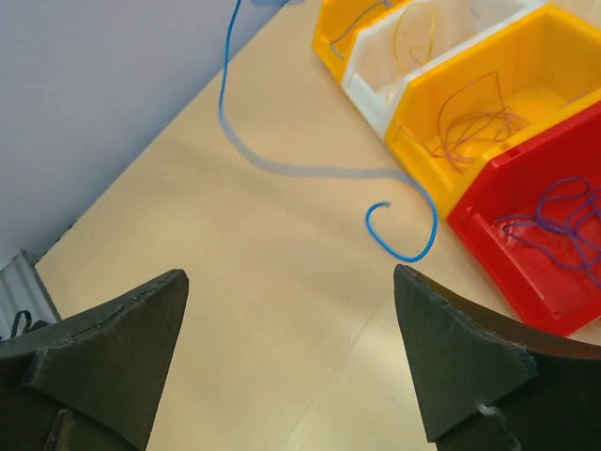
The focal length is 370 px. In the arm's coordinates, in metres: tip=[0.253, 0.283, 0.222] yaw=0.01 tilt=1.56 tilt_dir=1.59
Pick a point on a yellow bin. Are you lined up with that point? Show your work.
Yellow bin: pixel (535, 70)
Where the gripper would land, going straight down: (394, 396)
Error right in the picture ~ 0.195 m
Error up in the picture ~ 0.269 m
Picture right, in the arm's axes = (cos(yaw), sin(yaw)) = (cos(0.01), sin(0.01)) = (1.000, 0.010)
Picture up, in the arm's axes = (-sin(yaw), cos(yaw)) = (-0.010, 1.000)
Move = error right * picture right + error up * picture up = 0.195 * (1.000, 0.010) + 0.269 * (-0.010, 1.000) = (0.192, 0.271) m
Goal = tip + move = (0.253, 0.283) + (0.192, 0.271) = (0.445, 0.554) m
Length of the move = sqrt(0.192**2 + 0.271**2) = 0.332 m
Lined up (within 0.02 m)? 0.332 >= 0.02, so no
